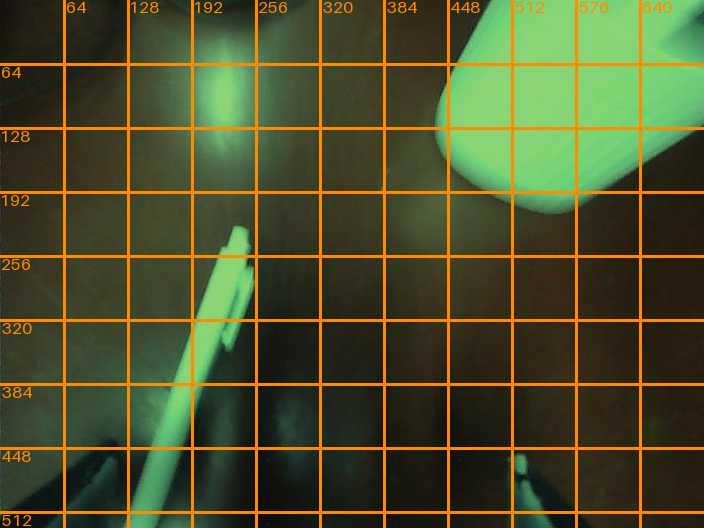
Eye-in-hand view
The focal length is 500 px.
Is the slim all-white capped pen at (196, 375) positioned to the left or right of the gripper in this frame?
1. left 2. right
1. left
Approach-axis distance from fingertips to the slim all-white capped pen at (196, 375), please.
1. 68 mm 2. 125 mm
1. 68 mm
